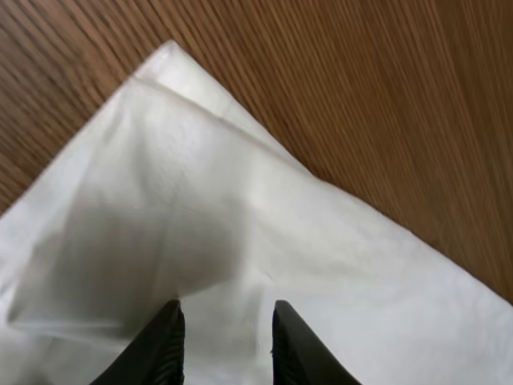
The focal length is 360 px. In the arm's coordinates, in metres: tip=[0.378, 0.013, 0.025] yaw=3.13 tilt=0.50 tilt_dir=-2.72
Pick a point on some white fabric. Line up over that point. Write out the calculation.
White fabric: pixel (172, 210)
Going straight down, the gripper lands at: (180, 260)
Offset right in the picture ≈ -0.002 m
Offset up in the picture ≈ 0.020 m
Picture right, in the arm's axes = (cos(yaw), sin(yaw)) = (cos(3.13), sin(3.13)) = (-1.000, 0.012)
Picture up, in the arm's axes = (-sin(yaw), cos(yaw)) = (-0.012, -1.000)
Move = offset right * picture right + offset up * picture up = -0.002 * (-1.000, 0.012) + 0.020 * (-0.012, -1.000) = (0.002, -0.020) m
New position = tip + move = (0.378, 0.013) + (0.002, -0.020) = (0.380, -0.007) m
Length of the move = sqrt(0.002^2 + (-0.020)^2) = 0.02010 m
Already lined up (within 0.02 m)? 0.02010 >= 0.02, so no
